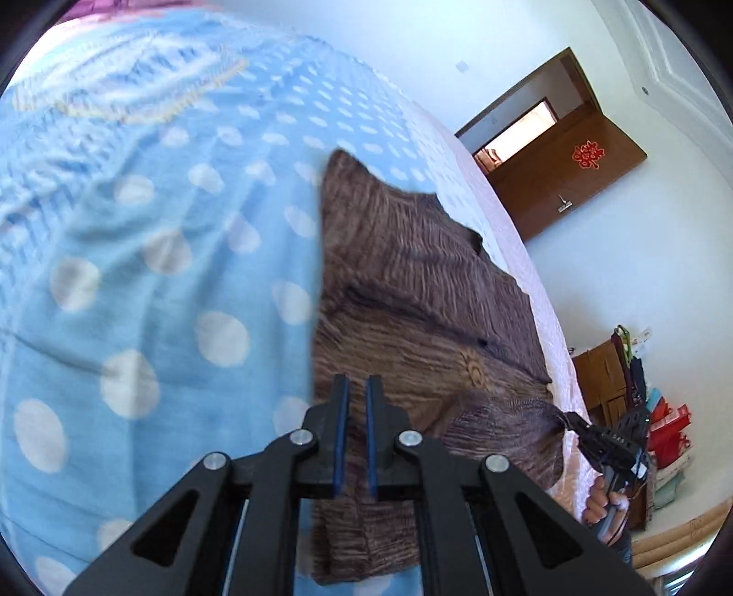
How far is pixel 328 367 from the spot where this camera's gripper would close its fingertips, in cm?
3.5

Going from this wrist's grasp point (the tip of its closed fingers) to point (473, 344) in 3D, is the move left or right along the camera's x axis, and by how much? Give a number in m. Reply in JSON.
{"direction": "right", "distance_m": 0.116}

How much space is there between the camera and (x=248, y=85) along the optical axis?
0.835ft

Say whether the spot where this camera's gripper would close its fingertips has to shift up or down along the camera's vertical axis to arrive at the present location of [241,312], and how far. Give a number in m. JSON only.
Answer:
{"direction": "up", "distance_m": 0.035}

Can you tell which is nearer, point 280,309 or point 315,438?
point 315,438

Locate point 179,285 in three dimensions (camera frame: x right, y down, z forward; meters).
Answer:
(-0.093, -0.015, 0.125)

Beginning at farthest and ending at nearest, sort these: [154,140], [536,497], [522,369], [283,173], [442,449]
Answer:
1. [522,369]
2. [283,173]
3. [154,140]
4. [442,449]
5. [536,497]

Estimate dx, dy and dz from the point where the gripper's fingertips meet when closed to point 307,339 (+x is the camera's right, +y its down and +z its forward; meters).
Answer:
(-0.030, -0.019, 0.034)

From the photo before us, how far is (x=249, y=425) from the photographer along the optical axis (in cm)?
12.0

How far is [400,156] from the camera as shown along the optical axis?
411 millimetres

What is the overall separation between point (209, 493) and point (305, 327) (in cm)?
12.3

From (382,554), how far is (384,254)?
0.22 m

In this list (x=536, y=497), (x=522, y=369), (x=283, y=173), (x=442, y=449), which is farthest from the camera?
(x=522, y=369)

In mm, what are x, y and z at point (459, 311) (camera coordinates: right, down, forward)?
(102, -1, 271)

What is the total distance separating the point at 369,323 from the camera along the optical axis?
0.639 ft

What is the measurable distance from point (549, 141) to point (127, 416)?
3279mm

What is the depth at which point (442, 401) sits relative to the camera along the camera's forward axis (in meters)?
0.20

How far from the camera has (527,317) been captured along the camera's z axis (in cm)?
42.1

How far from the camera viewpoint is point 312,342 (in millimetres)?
164

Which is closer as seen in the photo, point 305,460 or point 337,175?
point 305,460

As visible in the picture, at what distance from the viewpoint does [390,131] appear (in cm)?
45.6

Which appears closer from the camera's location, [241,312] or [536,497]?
[536,497]

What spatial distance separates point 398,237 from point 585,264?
2.33 m

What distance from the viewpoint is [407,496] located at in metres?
0.06

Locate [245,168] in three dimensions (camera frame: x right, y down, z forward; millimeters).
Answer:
(-92, -118, 193)

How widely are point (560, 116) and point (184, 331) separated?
16.760 feet

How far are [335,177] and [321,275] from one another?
114 millimetres
